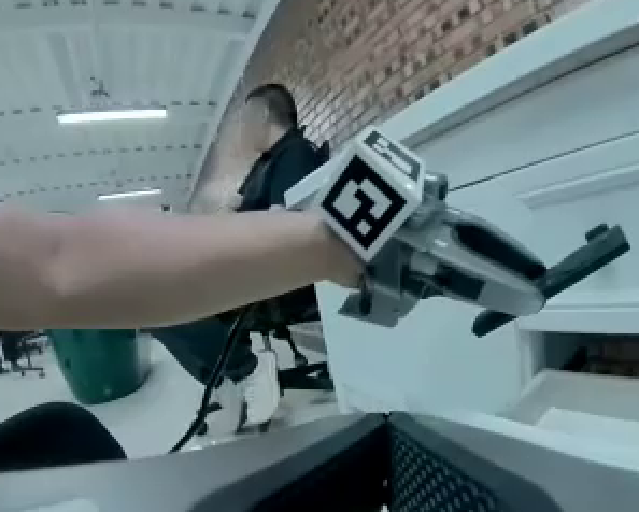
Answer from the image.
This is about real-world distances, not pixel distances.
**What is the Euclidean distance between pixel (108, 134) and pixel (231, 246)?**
Looks like 4.92m.

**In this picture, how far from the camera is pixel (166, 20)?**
Pixel (166, 20) sits about 2.43m away.

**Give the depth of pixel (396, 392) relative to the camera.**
Estimated at 0.68m.

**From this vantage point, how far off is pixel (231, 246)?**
0.27m, roughly.

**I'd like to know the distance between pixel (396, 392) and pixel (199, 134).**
About 4.56m, straight-line.

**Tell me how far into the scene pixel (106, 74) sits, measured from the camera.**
Looks like 3.11m.

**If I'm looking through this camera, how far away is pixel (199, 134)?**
4.35m or so.

